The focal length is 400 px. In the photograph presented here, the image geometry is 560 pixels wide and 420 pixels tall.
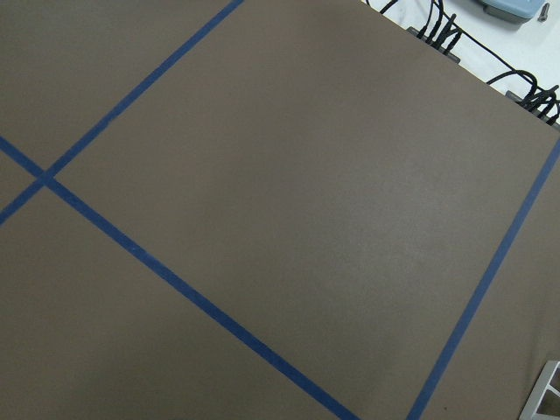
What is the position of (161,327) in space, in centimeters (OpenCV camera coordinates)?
(-10.2, 10.2, 34.6)

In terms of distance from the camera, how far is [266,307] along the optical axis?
1.192ft

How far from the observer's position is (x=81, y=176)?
0.38 meters

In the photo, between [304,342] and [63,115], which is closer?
[304,342]

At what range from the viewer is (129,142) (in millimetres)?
399

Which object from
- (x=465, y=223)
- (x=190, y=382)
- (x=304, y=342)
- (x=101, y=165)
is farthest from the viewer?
(x=465, y=223)

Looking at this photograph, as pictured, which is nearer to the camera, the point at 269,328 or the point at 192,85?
the point at 269,328

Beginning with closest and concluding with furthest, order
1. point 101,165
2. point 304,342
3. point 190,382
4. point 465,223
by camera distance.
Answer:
point 190,382
point 304,342
point 101,165
point 465,223

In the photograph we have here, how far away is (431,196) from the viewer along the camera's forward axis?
423 mm

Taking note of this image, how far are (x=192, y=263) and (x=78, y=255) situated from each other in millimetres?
99

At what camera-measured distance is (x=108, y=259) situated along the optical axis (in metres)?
0.36

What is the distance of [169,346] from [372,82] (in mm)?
348

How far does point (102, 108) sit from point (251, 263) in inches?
8.59

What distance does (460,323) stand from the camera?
38.1 centimetres

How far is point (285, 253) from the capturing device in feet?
1.25

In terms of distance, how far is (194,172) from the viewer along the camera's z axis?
397 millimetres

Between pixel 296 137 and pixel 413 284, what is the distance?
188 millimetres

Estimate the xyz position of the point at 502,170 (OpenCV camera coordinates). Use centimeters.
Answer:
(24.4, -4.2, 44.5)

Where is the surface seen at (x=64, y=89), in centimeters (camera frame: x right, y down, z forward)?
(-21.9, -12.1, 40.9)

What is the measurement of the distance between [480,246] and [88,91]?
1.407 feet

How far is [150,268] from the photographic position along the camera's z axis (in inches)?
14.24

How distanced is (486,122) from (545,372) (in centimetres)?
26.7
